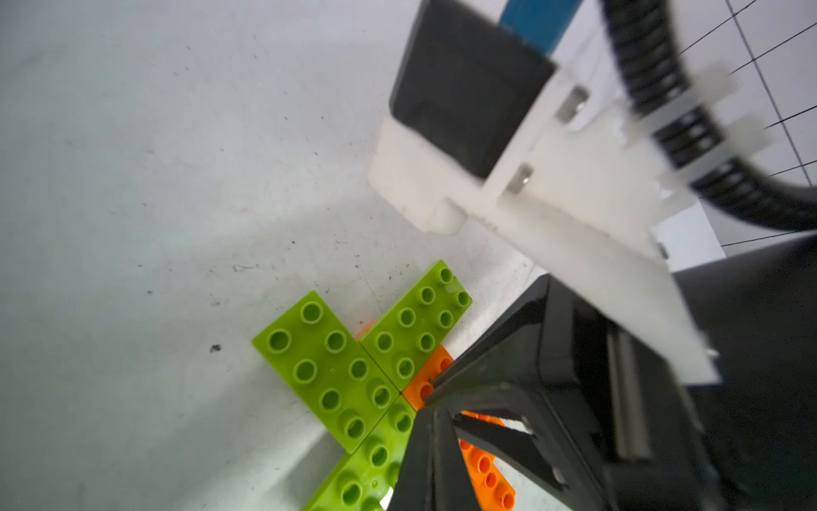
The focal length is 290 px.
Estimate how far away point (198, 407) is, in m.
0.12
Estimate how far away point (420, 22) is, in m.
0.06
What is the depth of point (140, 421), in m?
0.11
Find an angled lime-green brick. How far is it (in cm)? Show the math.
Position in the image: (313, 352)
Endpoints: (281, 315), (376, 423)
Apparent size = √((376 - 281)² + (423 - 315)²) = 144 px
Actual size ≈ 6.0 cm
Distance = focal length × actual size / apparent size = 290 × 6.0 / 144 = 12.1 cm
